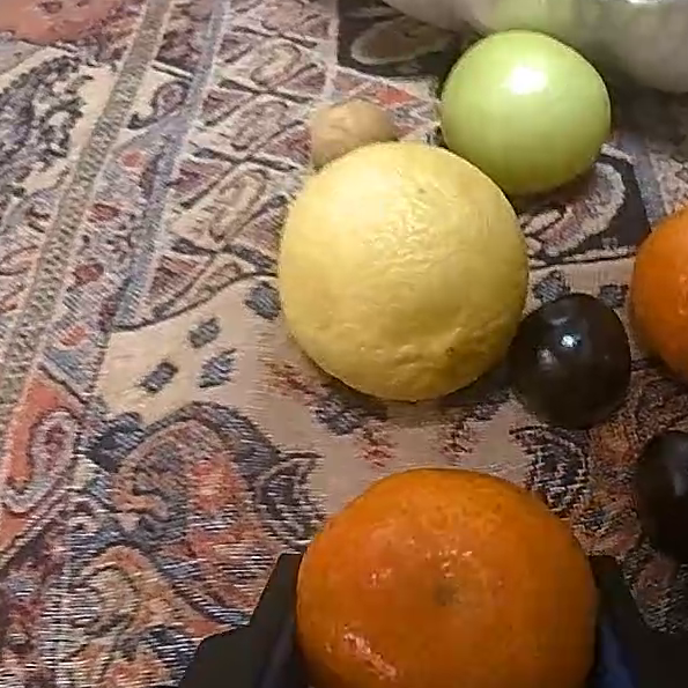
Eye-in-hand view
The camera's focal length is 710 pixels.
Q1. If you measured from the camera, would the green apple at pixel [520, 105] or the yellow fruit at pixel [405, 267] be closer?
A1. the yellow fruit

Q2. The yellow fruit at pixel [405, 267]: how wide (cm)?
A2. 5.1 cm

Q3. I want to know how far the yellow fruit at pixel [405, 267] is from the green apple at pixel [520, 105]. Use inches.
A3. 2.9 in

